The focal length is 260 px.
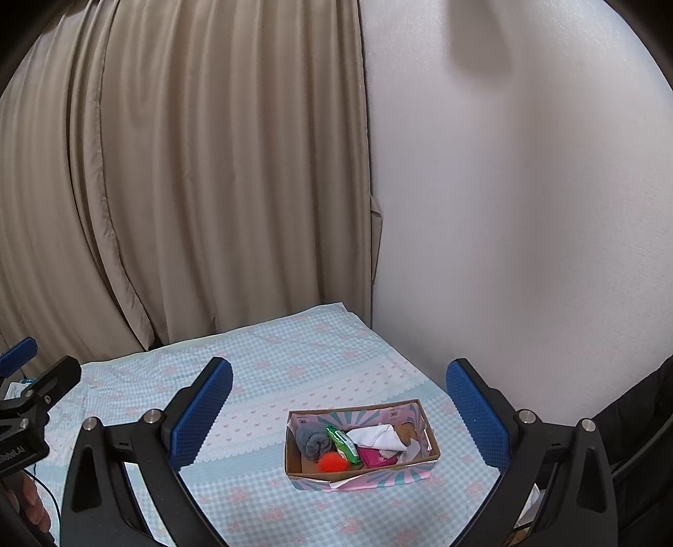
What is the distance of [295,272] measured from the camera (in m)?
1.16

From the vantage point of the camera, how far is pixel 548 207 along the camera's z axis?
16.33 inches

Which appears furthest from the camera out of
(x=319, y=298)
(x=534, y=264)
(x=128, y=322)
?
(x=319, y=298)

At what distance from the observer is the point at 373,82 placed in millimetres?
806

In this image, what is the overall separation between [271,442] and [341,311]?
0.65 meters

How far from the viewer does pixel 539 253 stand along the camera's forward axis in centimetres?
47.2

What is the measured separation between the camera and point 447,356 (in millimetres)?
875

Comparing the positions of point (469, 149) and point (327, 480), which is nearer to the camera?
point (327, 480)

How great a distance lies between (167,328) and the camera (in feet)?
3.20

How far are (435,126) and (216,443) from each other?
1125 millimetres

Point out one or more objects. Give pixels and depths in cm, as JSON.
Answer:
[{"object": "orange pompom", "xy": [331, 462], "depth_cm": 49.2}, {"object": "white cloth", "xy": [377, 434], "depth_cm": 53.6}, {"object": "rolled grey sock", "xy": [310, 440], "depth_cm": 52.8}, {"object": "white wall", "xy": [526, 232], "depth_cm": 49.3}, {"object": "green packet", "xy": [344, 441], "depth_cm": 51.8}, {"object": "small cardboard box", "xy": [425, 464], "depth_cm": 44.0}]

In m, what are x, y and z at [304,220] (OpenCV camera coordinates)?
(-0.133, -0.266, 1.051)

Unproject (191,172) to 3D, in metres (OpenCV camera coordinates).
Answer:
(-0.559, -0.430, 0.818)

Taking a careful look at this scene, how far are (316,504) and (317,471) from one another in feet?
0.29

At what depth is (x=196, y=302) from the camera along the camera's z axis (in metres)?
1.02

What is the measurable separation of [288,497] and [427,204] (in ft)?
3.08

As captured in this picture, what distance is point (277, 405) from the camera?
717mm

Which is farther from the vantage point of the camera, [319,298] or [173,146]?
[319,298]
